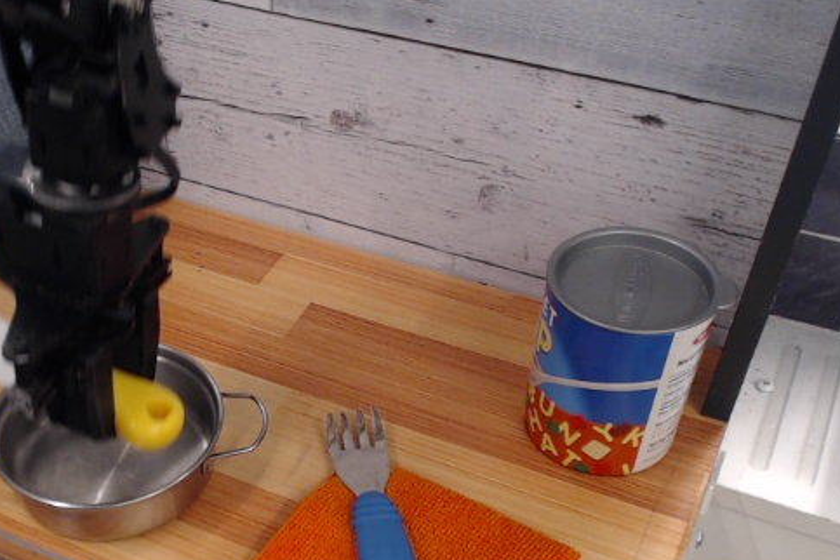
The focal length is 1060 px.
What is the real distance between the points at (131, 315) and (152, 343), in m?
0.017
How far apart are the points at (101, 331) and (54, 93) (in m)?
0.099
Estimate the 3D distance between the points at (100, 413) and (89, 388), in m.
0.016
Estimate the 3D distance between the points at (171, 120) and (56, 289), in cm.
7.4
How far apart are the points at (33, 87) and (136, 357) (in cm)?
12.6
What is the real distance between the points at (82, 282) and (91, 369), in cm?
3.2
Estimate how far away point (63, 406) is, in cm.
42.2
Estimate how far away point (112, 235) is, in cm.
37.8
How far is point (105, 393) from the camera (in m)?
0.406
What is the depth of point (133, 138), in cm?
35.0
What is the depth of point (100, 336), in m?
0.408
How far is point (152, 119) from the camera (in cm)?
35.8
